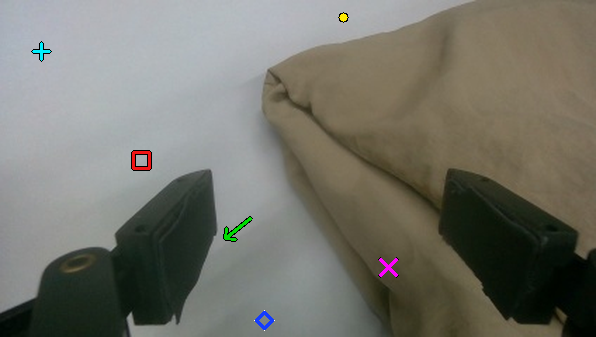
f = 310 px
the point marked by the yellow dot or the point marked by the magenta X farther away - the point marked by the yellow dot
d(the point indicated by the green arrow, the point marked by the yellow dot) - 174 millimeters
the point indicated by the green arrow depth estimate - 138 millimeters
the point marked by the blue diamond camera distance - 124 millimeters
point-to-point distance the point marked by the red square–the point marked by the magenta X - 124 millimeters
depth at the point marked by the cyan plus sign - 174 millimeters
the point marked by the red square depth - 150 millimeters
